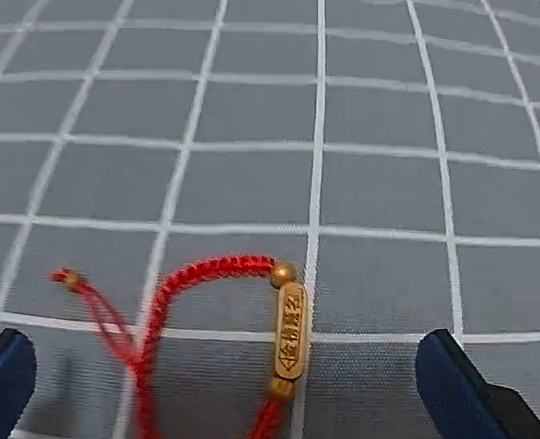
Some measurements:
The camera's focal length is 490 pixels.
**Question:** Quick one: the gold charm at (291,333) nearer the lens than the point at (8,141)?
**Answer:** yes

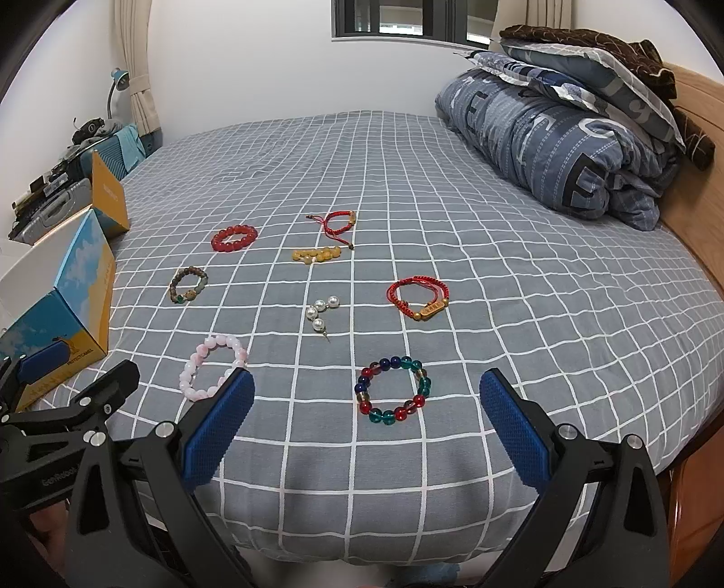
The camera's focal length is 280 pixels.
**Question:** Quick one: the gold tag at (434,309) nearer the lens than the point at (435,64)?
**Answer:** yes

